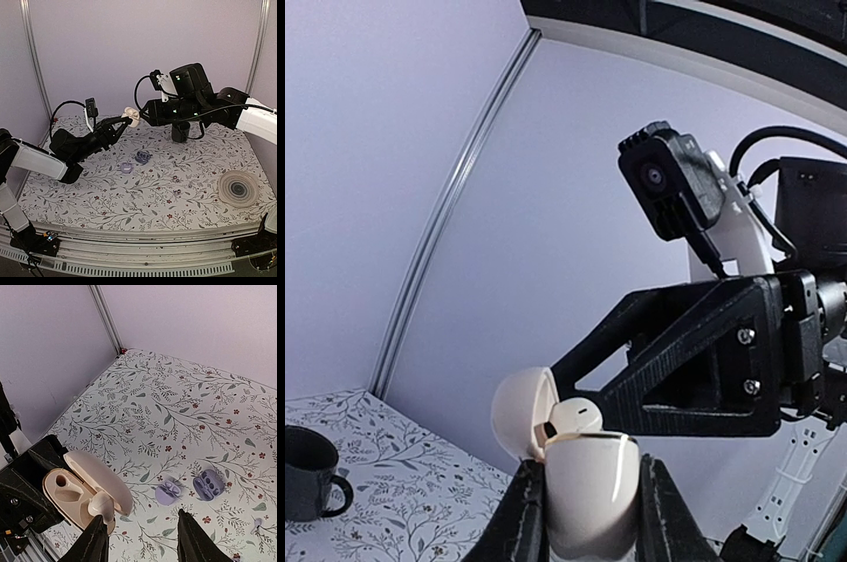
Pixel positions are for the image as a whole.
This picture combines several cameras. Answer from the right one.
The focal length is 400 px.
Say how far the cream charging case at (588, 470) is from the surface at (361, 519). [centimeters]
Answer: Just about 49.8 centimeters.
Say how far the surface at (341, 522) is from the surface at (728, 499). [centimeters]
Answer: Just about 67.6 centimeters.
Say how far the surface at (643, 324) is from the surface at (517, 281). [centimeters]
Answer: Just about 62.6 centimeters.
Say how far the surface at (413, 202) is from the surface at (299, 503). [centimeters]
Answer: Just about 58.6 centimeters.
So which is further, the surface at (361, 519) or the surface at (413, 202)?
Answer: My answer is the surface at (413, 202).
Depth to the cream charging case at (588, 470), please. [centimeters]
Answer: It's 7.7 centimeters away.
The surface at (643, 324) or the surface at (341, 522), which one's closer?
Answer: The surface at (643, 324) is in front.
